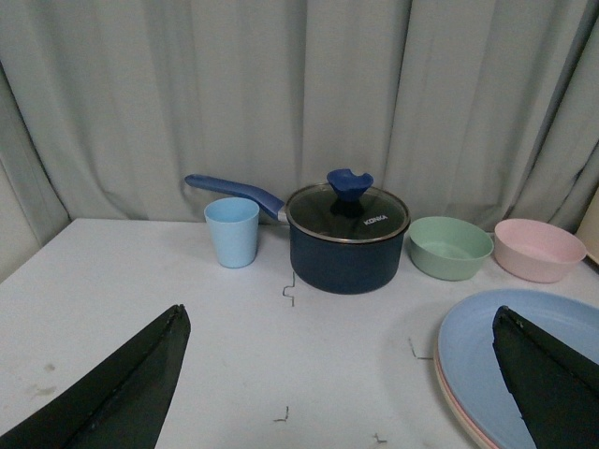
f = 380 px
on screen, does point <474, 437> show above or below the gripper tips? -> In the 2D image, point <474, 437> is below the gripper tips.
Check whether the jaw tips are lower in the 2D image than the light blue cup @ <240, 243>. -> Yes.
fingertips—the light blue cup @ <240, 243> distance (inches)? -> Something like 17.0 in.
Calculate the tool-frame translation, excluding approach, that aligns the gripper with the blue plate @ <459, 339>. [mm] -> The in-plane displacement from the gripper axis to the blue plate @ <459, 339> amounts to 168 mm right and 239 mm down.
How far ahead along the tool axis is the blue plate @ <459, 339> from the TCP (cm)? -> About 21.7 cm.
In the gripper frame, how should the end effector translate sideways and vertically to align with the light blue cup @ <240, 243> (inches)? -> It's 3.6 in left and 8.2 in down in the gripper's frame.
